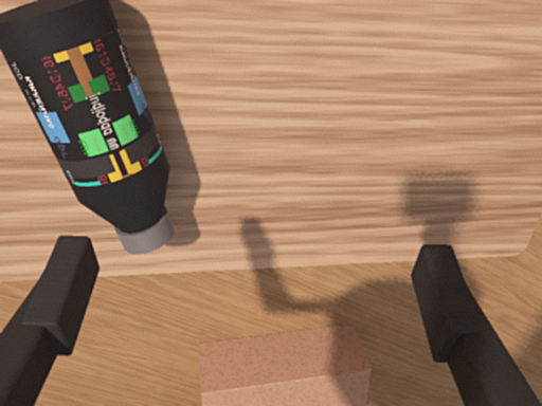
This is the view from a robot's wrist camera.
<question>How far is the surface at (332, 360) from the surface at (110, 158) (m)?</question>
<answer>0.221 m.</answer>
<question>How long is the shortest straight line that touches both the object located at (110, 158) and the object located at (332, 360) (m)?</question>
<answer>0.123 m.</answer>
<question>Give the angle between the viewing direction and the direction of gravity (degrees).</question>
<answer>33°.</answer>
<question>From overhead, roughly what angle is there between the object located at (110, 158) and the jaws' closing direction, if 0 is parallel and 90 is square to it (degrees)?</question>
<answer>76°.</answer>
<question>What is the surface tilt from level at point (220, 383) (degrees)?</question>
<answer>90°.</answer>
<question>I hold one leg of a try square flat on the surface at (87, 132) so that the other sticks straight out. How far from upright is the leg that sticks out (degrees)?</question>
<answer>1°.</answer>
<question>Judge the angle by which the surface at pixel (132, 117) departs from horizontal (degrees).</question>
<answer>52°.</answer>
